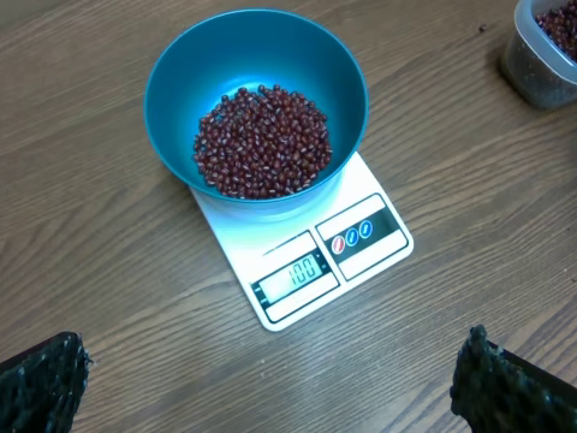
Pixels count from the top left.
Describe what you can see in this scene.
A blue bowl holding small dark red beans sits on a white digital kitchen scale, on a brown wood-grain surface. Part of a clear container with more dark red beans shows at the upper right. Two dark gripper fingers reach in from the lower corners.

how far away is point x=220, y=181 from the camera in this shot
I need it in cm. Use a full sentence.
From the viewpoint of this photo, point x=220, y=181 is 32.7 cm away.

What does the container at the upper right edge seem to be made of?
It seems to be made of clear plastic.

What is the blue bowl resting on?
The blue bowl is resting on a white digital scale.

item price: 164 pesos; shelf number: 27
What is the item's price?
The item's price is 164 pesos.

Distance of point x=51, y=37 from the lens, in cm? Use a full sentence.
Point x=51, y=37 is at a depth of 43.0 cm.

